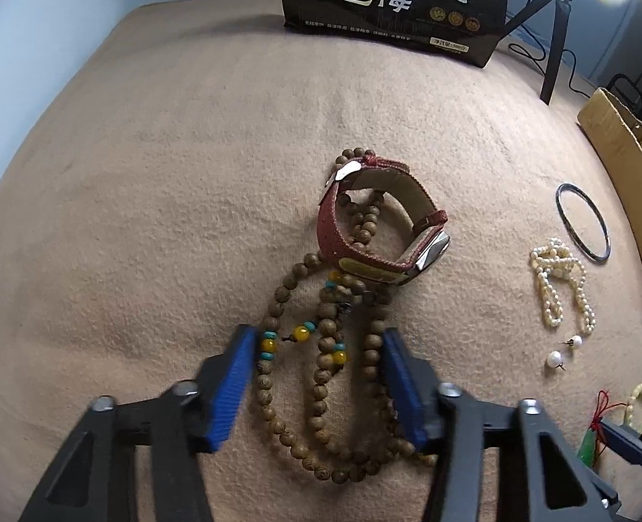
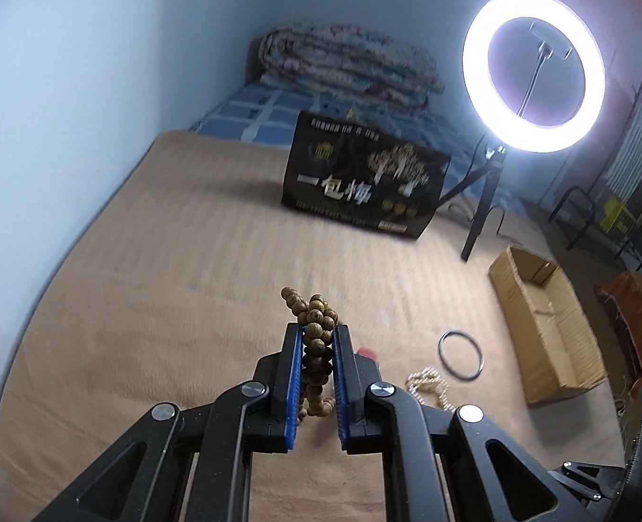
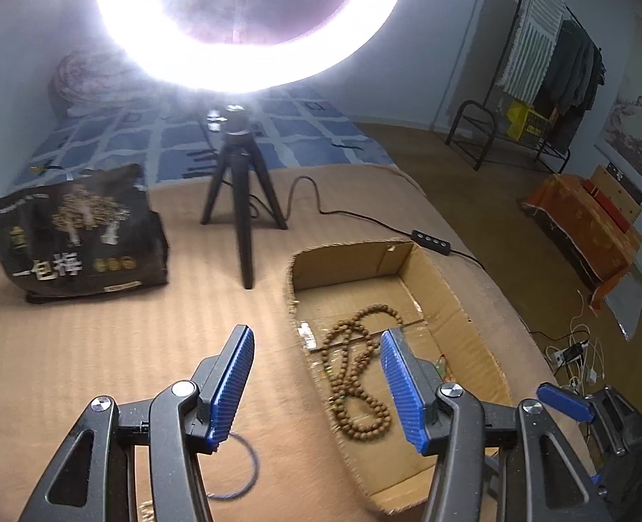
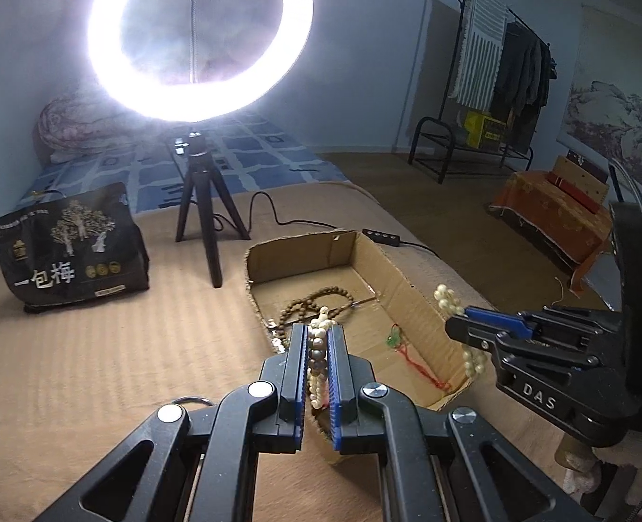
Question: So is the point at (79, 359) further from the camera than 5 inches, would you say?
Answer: Yes.

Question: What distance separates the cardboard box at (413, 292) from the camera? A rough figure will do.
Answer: 13 inches.

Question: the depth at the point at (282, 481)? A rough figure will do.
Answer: 8 inches.

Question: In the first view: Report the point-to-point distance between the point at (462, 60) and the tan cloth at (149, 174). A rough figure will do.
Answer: 13 inches.

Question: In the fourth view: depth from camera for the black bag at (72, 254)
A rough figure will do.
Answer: 11 inches.

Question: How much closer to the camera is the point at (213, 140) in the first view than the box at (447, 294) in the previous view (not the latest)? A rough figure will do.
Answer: 6 inches.

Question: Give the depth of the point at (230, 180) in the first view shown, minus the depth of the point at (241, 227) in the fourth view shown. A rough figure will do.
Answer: -12 inches.

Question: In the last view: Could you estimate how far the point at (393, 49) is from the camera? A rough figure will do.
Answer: 61 inches.

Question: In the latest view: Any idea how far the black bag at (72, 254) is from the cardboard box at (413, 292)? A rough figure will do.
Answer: 17 inches.

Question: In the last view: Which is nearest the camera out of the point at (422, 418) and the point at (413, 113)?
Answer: The point at (422, 418).

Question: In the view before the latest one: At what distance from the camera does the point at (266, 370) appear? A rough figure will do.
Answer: 11 inches.

